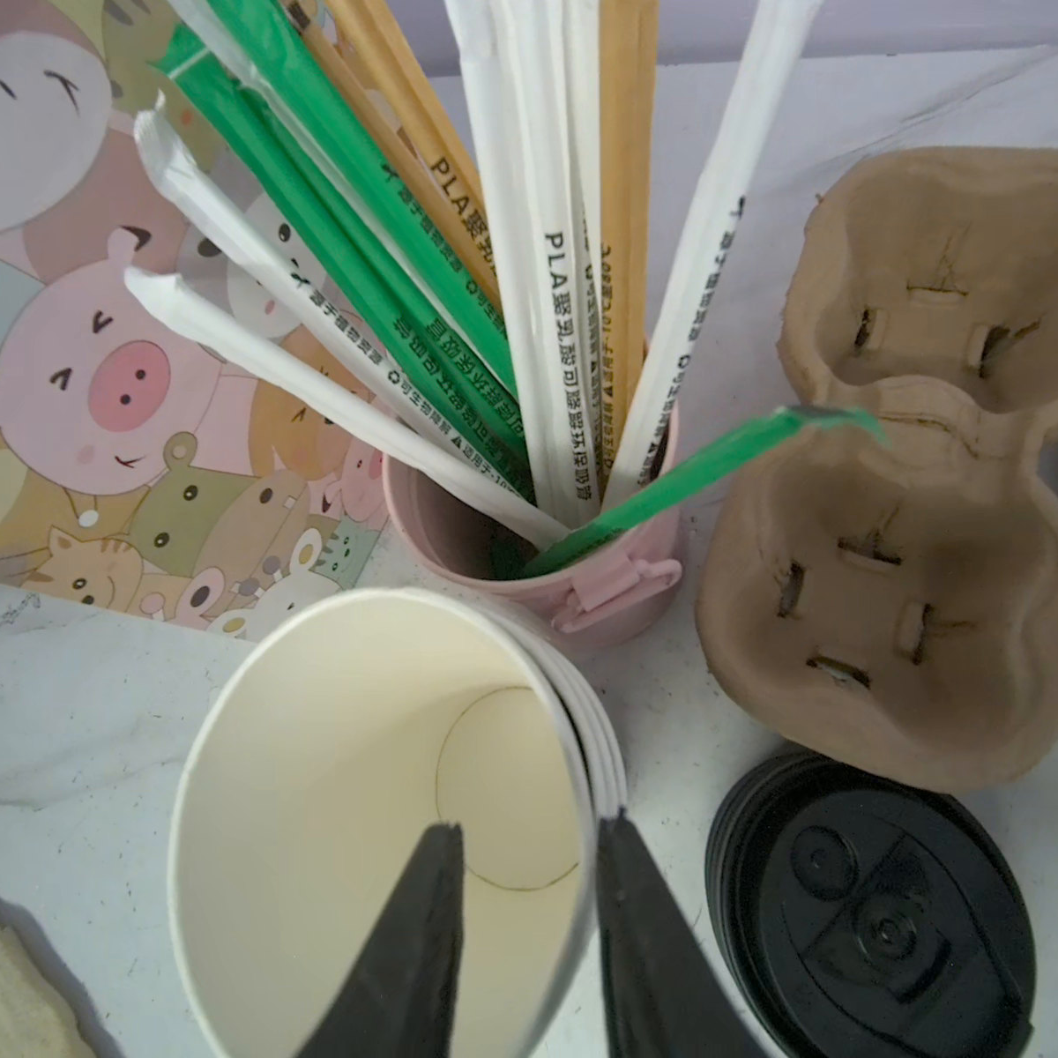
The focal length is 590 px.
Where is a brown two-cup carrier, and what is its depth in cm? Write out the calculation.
Location: (915, 477)
Endpoints: (864, 770), (976, 146)
Size in the image = √((976 − 864)² + (770 − 146)²) = 634 px
Actual size ≈ 21.8 cm
Distance from the camera = focal length × actual size ÷ size in the image = 590 × 21.8 ÷ 634 = 20.3 cm
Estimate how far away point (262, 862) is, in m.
0.135
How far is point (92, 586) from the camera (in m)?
0.192
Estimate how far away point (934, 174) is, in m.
0.229
